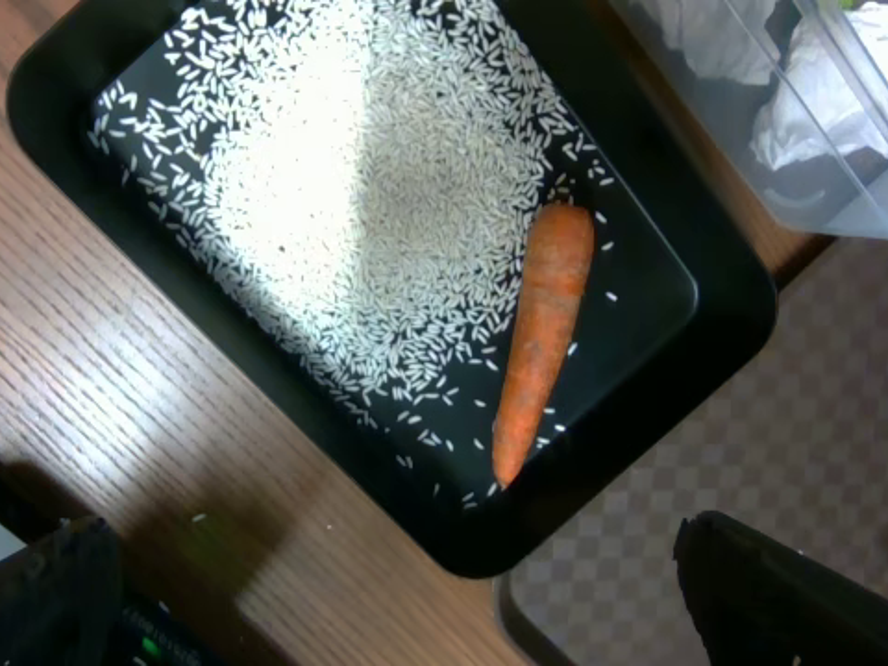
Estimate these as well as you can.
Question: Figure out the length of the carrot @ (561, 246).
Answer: 5.0 in

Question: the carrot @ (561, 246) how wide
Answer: 0.9 in

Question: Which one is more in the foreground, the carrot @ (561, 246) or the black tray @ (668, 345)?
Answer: the carrot

